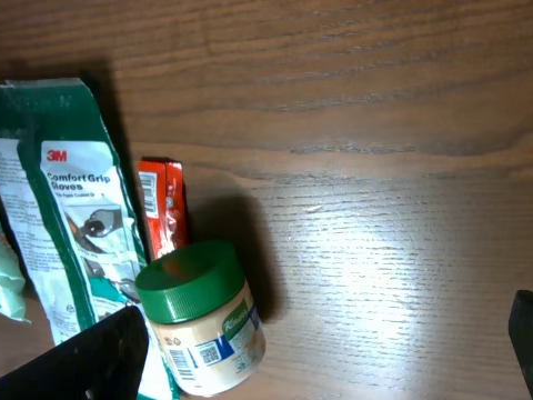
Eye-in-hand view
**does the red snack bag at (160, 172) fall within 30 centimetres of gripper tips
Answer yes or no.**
yes

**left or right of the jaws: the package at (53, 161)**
Easy: left.

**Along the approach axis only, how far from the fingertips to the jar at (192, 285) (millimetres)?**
The jar at (192, 285) is 99 millimetres ahead.

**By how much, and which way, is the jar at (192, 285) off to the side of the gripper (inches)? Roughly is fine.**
Close to 3 inches to the left.

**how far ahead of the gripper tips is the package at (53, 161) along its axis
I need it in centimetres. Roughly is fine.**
Looks like 17 centimetres.

